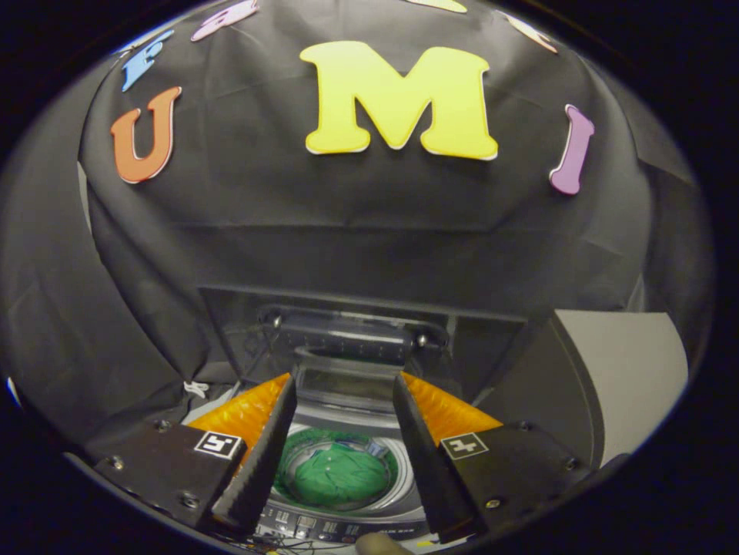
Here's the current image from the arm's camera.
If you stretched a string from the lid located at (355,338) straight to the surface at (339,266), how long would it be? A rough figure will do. It's about 36cm.
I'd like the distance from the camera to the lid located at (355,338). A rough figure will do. Approximately 23cm.
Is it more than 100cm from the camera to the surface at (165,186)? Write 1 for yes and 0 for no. 0
